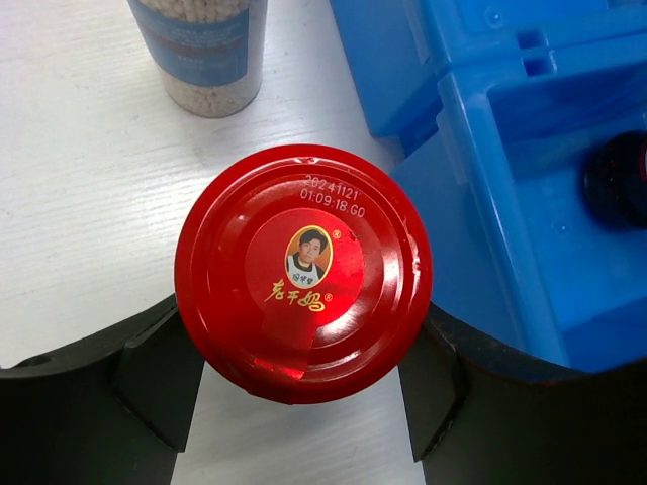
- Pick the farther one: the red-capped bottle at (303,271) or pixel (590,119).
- Pixel (590,119).
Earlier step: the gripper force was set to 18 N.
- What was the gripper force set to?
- The gripper force was set to 18 N.
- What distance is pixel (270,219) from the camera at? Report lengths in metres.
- 0.098 meters.
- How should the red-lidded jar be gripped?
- Hold it firmly and evenly from both sides and keep it upright, since it may be breakable.
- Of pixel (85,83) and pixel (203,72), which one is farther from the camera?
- Pixel (85,83).
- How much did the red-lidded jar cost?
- I can't tell the price from the photo.
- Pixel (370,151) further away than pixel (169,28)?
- Yes.
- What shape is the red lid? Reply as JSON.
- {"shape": "round"}
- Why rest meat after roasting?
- Resting lets the juices settle back into the meat, so less is lost when it is cut.
